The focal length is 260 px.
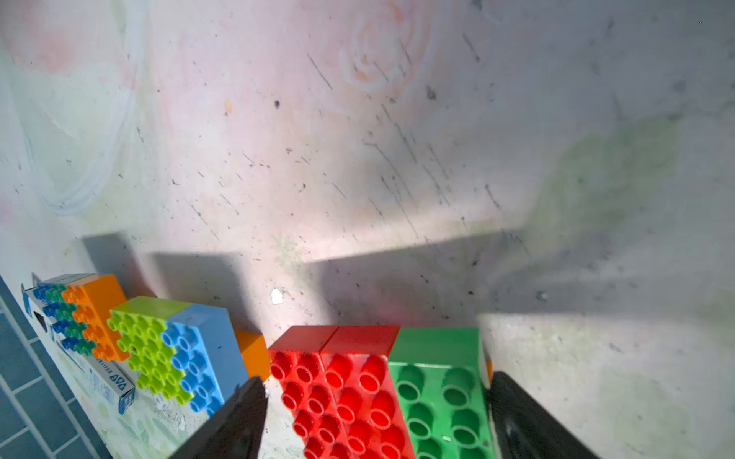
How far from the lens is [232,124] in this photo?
147mm

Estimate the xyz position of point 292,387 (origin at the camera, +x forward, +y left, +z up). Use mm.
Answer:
(129, 40, -70)

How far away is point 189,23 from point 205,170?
7.4 centimetres

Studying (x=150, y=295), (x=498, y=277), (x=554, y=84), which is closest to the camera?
(x=554, y=84)

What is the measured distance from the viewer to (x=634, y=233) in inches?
3.48

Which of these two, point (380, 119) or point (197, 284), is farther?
point (197, 284)

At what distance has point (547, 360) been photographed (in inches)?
4.43

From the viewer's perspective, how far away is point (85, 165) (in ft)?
0.750

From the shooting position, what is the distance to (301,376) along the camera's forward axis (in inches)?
4.79

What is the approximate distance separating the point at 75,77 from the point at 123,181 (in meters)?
0.077

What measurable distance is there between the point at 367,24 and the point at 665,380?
17.2 centimetres

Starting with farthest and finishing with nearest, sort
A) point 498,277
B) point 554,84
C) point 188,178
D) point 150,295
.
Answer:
1. point 150,295
2. point 188,178
3. point 498,277
4. point 554,84

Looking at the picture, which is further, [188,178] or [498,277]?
[188,178]

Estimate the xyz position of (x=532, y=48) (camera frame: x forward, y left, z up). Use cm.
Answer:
(8.5, -5.3, 5.8)

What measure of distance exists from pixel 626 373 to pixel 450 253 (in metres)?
0.080

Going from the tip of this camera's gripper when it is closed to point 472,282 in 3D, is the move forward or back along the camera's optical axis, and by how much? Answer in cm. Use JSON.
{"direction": "forward", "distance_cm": 2.1}

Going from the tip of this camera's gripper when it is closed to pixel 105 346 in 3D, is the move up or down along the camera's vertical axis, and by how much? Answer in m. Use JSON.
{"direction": "down", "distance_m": 0.031}

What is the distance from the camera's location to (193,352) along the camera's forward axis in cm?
15.6

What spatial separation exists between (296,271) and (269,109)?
8.5 cm

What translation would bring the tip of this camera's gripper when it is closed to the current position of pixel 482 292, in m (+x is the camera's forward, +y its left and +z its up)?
(0.020, -0.049, 0.028)

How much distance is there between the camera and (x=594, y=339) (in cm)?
10.3

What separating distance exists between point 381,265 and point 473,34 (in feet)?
0.314

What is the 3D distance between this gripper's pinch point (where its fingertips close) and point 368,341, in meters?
0.023

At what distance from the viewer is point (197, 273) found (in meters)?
0.202

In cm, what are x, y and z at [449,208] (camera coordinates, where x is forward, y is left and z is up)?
(11.1, -3.4, 1.2)

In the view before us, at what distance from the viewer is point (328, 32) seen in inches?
4.38

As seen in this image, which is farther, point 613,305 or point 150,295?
point 150,295
